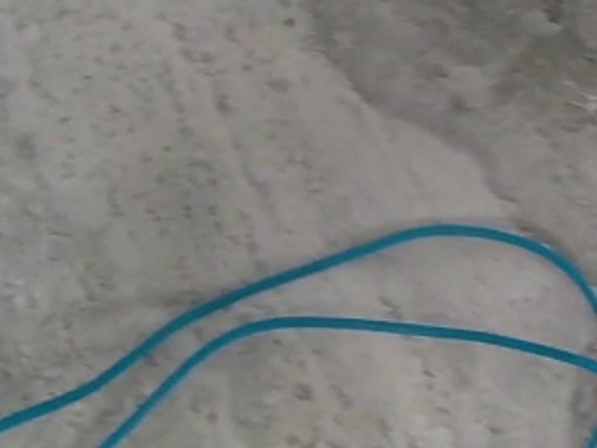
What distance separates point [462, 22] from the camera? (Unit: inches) It's 6.2 inches away.
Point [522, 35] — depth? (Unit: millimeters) Estimated at 161 millimeters.
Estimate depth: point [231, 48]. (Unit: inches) Estimated at 5.9 inches.
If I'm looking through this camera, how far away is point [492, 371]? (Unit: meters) Depth: 0.159 meters.
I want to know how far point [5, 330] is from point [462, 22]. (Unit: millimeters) Just about 97 millimeters.
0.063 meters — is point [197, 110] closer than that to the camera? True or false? False
